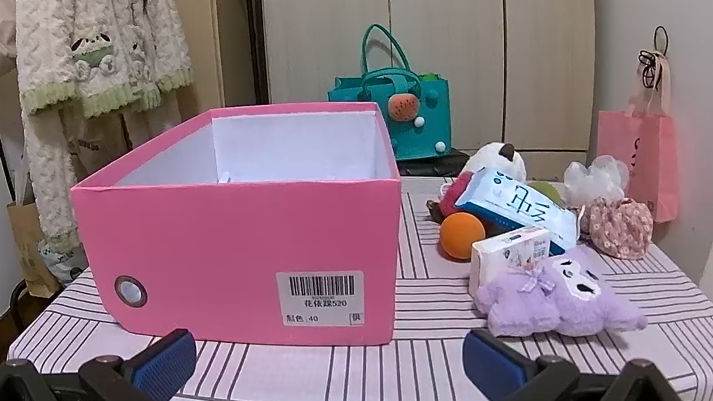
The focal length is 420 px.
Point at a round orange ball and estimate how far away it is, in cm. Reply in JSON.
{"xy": [461, 230], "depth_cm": 34.2}
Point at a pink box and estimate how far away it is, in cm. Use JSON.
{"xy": [247, 225], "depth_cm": 22.4}
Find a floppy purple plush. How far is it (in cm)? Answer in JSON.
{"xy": [561, 295], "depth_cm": 24.2}
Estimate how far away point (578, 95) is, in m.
1.13
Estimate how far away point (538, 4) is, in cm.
100.9
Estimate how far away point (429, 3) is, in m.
1.03
